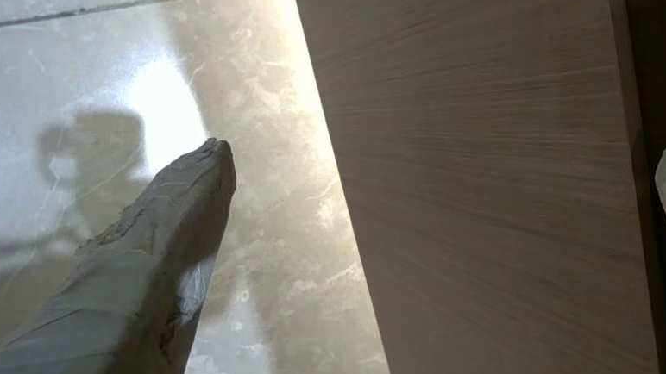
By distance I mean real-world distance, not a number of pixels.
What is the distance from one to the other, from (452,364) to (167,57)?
422mm

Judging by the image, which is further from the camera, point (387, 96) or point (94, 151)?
point (94, 151)

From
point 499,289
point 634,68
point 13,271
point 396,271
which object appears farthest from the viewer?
point 13,271

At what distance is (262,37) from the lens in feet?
1.942

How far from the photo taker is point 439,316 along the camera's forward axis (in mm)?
274

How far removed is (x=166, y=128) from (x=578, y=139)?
48.7 cm

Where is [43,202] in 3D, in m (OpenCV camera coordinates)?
(-0.263, 0.015, 0.545)

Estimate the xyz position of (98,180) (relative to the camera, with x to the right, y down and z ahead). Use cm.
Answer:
(-21.9, -0.6, 55.7)

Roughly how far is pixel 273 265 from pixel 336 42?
360 millimetres

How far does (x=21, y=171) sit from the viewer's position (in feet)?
1.767

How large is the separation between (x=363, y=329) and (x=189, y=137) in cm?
28.7

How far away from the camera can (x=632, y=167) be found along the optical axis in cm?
12.7

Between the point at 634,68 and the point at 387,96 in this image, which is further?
the point at 387,96

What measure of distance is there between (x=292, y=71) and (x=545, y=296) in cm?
46.7

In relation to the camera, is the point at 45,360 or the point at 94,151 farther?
the point at 94,151

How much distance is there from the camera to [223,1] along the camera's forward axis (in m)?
0.578

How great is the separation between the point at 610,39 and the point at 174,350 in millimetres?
115

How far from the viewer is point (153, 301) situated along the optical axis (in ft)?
0.271

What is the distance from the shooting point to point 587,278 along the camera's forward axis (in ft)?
0.511

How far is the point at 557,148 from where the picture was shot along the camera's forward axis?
0.150 metres

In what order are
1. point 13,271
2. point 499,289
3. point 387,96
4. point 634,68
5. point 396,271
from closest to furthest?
point 634,68 → point 499,289 → point 387,96 → point 396,271 → point 13,271

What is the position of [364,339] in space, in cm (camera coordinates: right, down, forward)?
(3.7, 17.7, 64.5)

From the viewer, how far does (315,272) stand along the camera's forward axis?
62.5 cm
